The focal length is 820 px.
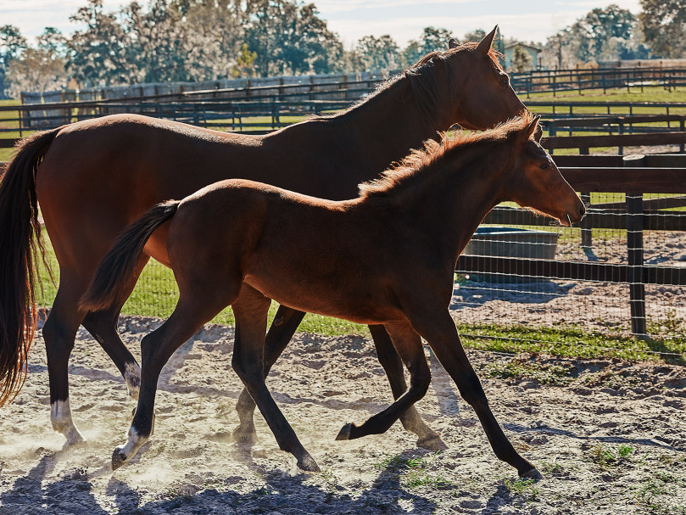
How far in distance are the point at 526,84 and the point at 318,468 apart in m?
36.2

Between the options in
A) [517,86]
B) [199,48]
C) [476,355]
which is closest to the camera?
[476,355]

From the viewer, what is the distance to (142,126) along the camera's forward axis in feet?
16.1

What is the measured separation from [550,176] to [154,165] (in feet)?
7.46

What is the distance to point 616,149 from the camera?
68.7ft

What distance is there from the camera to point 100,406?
521 centimetres

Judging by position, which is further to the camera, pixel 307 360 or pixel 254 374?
pixel 307 360

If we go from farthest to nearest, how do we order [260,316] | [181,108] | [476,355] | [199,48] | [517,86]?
[199,48] → [517,86] → [181,108] → [476,355] → [260,316]

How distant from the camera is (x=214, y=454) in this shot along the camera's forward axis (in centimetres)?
438

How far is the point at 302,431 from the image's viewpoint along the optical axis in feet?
15.6

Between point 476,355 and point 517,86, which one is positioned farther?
point 517,86

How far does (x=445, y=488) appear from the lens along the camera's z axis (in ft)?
12.8

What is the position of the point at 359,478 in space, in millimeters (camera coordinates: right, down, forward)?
(79, 1083, 4026)

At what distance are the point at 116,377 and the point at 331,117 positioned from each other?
8.05 feet

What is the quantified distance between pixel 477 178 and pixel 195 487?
6.97ft

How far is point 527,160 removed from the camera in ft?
14.6

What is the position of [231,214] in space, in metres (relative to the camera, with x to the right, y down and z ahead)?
(-0.54, -0.21, 3.96)

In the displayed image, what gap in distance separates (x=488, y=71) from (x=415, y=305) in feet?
7.24

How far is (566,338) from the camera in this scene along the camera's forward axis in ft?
21.3

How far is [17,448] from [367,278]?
2150 millimetres

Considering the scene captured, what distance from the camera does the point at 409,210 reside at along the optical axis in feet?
13.9

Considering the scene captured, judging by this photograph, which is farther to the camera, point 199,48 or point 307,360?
point 199,48

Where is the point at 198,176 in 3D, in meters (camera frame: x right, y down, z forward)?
(-0.84, -0.47, 4.78)
